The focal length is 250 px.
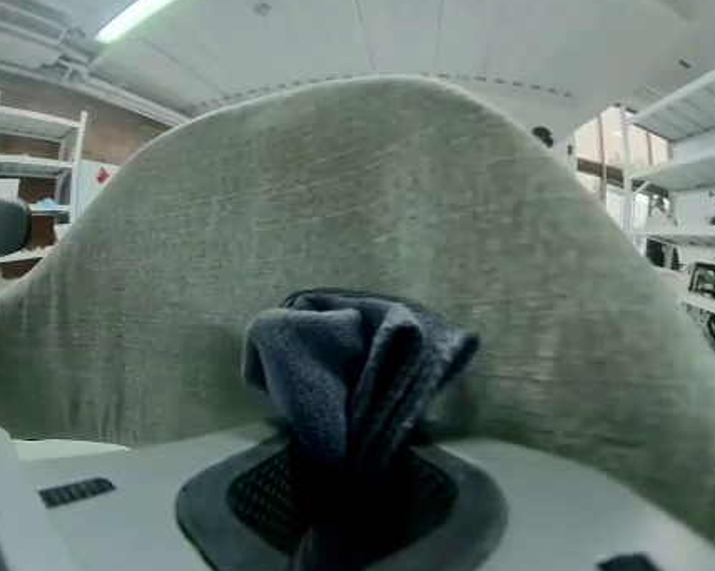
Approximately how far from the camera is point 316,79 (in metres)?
2.799

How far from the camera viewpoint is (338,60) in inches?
94.93

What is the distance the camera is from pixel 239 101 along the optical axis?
308.2 centimetres

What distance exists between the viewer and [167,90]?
2.572m

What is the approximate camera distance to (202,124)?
0.509 ft

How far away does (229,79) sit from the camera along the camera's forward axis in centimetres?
261.3
